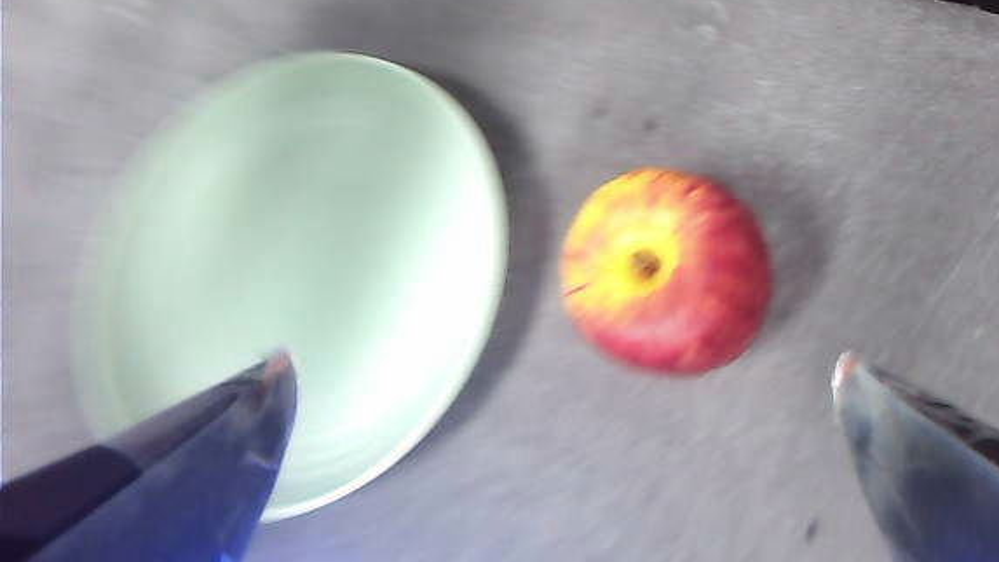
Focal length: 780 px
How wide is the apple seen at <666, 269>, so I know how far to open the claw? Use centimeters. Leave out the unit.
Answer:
7.0
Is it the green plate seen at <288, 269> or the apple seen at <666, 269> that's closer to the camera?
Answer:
apple
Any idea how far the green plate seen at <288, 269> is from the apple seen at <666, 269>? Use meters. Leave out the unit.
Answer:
0.196
